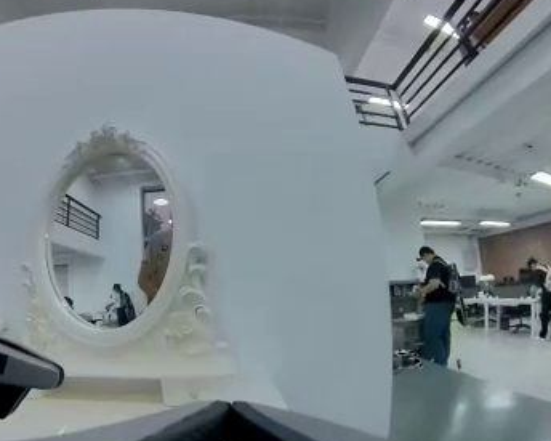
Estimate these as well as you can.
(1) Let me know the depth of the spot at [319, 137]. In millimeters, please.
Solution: 914 mm.
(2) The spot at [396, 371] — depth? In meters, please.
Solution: 2.389 m.
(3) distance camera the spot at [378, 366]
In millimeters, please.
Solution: 708 mm.
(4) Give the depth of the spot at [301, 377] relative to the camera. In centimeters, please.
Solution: 64.8 cm.
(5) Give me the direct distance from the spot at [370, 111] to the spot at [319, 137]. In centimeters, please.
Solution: 305.5 cm.
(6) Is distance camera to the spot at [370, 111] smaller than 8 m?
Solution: Yep.
